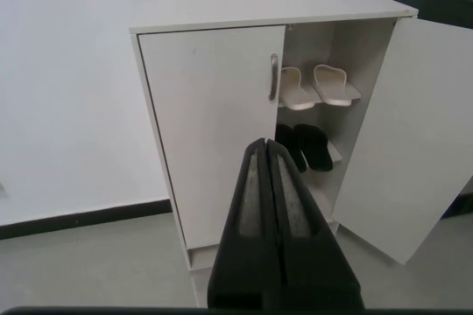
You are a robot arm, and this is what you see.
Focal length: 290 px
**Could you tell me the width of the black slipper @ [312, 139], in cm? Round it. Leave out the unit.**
9

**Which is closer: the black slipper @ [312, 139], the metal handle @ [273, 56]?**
metal handle

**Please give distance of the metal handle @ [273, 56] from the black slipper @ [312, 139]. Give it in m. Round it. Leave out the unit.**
0.47

